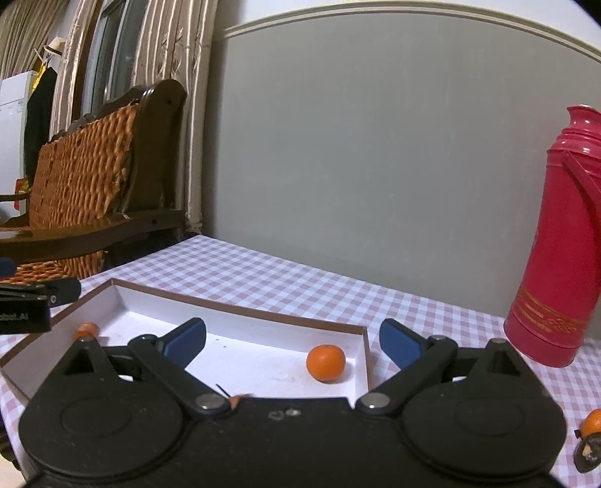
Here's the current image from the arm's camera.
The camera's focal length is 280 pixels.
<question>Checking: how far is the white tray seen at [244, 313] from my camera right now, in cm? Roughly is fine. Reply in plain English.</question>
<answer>Seen from the camera, the white tray seen at [244, 313] lies at a depth of 30 cm.</answer>
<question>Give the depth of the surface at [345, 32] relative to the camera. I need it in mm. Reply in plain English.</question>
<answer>Looking through the camera, the surface at [345, 32] is about 424 mm away.</answer>
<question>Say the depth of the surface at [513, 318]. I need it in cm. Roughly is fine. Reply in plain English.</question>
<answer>Relative to the camera, the surface at [513, 318] sits at a depth of 32 cm.</answer>
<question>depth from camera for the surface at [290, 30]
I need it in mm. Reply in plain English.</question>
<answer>The surface at [290, 30] is at a depth of 476 mm.</answer>
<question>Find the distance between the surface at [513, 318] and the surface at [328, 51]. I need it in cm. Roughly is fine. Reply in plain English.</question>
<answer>The surface at [328, 51] lies at a distance from the surface at [513, 318] of about 59 cm.</answer>
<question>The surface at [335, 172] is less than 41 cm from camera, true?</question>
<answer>No</answer>
